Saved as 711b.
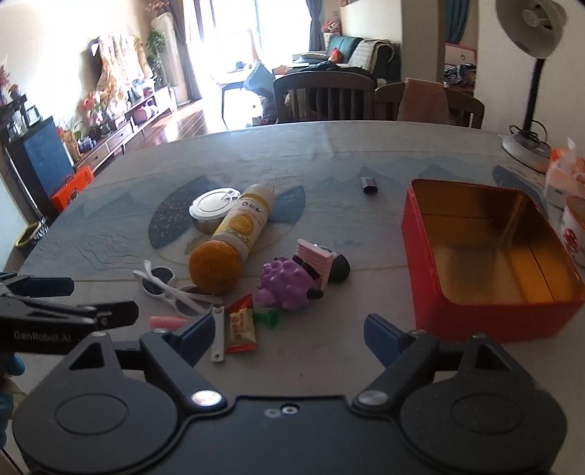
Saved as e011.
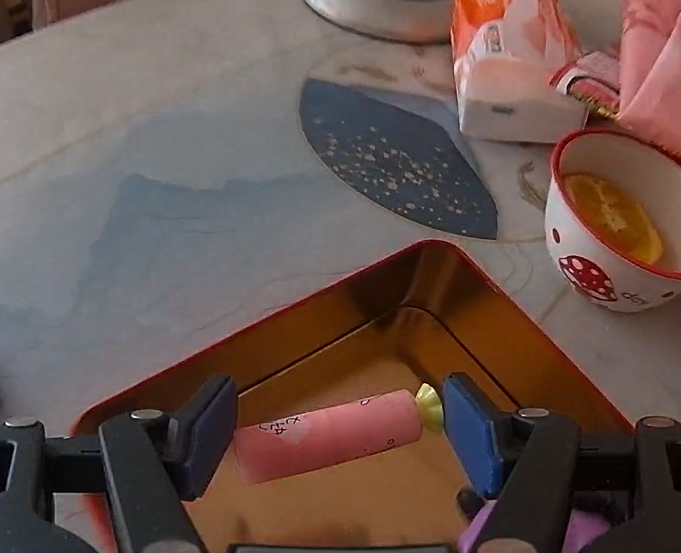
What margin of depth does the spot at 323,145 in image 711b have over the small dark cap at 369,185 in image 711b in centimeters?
14.7 cm
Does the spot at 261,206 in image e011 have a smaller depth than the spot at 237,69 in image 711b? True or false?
True
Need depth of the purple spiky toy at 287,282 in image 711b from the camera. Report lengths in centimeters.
23.5 cm
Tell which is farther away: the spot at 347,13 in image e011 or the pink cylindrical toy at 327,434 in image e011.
The spot at 347,13 in image e011
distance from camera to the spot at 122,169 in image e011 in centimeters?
33.7 cm
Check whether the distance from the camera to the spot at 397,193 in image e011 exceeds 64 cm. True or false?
False
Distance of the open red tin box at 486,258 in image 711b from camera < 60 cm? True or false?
True
